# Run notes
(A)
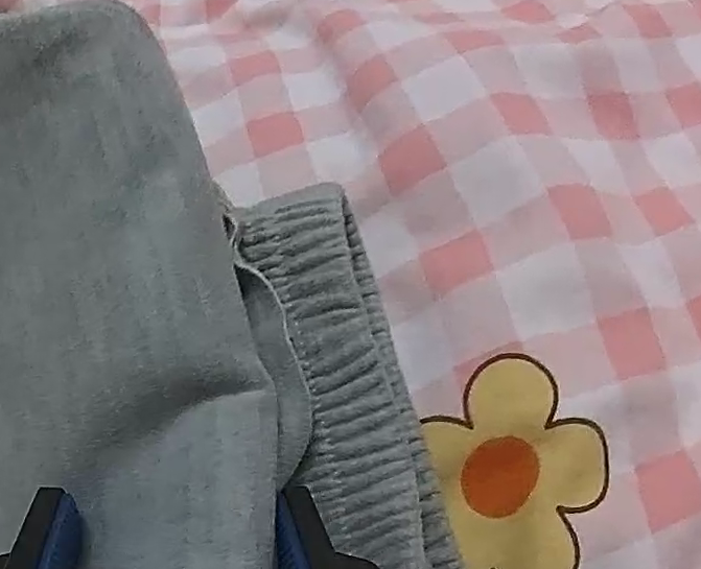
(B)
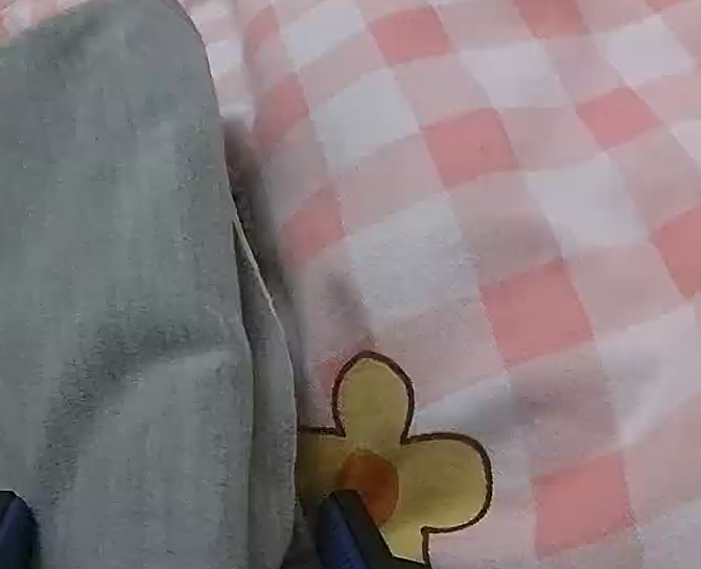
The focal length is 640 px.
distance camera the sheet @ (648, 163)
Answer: 0.118 m
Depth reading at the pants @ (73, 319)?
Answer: 0.110 m
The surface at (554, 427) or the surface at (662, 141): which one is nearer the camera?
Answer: the surface at (554, 427)
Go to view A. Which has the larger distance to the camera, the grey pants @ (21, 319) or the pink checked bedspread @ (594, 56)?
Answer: the pink checked bedspread
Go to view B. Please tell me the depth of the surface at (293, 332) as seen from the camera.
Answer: 0.116 m
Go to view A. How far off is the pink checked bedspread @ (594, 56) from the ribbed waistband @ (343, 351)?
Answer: 0.137 m
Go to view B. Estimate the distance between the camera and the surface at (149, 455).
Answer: 0.094 m
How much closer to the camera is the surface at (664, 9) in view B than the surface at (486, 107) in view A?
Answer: 0.037 m
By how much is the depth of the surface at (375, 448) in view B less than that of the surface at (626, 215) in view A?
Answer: 0.065 m
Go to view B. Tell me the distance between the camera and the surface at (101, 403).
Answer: 0.102 m
